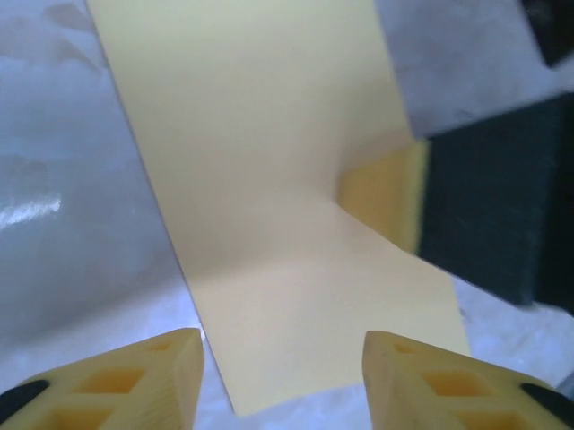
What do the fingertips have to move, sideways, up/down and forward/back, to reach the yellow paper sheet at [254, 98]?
left 0.012 meters, up 0.054 meters, forward 0.070 meters

